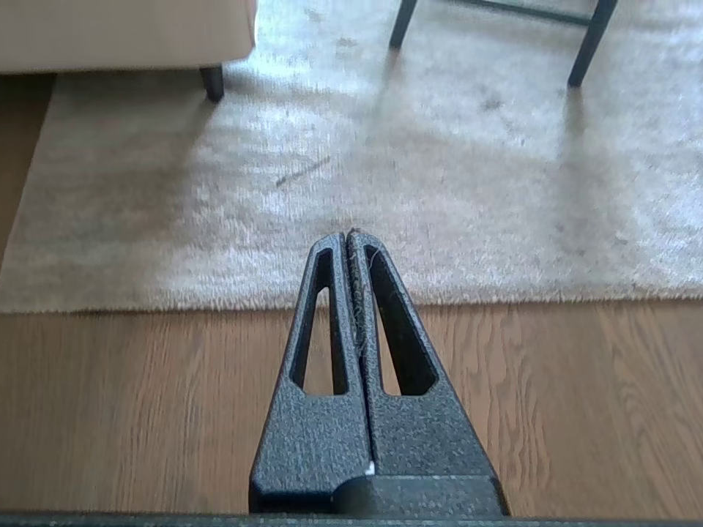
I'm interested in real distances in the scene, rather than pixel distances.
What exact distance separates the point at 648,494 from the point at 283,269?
59.3cm

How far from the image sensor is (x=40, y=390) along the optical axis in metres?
0.660

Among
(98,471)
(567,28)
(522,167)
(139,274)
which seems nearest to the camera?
(98,471)

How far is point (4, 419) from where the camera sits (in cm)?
63.9

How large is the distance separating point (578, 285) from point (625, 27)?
2.121 ft

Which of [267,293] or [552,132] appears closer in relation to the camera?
[267,293]

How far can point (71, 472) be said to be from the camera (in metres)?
0.616

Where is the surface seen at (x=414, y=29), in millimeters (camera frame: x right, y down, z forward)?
(131, -502, 1032)

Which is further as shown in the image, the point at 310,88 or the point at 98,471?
the point at 310,88

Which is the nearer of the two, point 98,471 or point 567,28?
point 98,471

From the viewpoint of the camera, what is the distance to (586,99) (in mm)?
967

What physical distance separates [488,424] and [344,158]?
0.502 m

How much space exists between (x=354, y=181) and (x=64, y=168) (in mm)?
531

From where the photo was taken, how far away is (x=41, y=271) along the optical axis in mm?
729

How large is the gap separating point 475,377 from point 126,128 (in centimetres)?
76.1

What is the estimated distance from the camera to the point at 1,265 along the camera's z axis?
73.7 cm

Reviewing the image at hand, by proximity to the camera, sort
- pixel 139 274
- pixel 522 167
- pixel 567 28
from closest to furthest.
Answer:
pixel 139 274 → pixel 522 167 → pixel 567 28

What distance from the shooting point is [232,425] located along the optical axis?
65.9 centimetres

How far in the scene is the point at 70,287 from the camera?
0.721 m

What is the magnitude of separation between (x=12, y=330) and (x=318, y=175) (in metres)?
0.562

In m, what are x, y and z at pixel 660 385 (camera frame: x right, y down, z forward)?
(0.450, 0.179, 0.734)

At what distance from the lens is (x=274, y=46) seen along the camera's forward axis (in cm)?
98.4

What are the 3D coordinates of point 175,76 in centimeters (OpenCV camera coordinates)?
(-36.0, -38.1, 93.2)
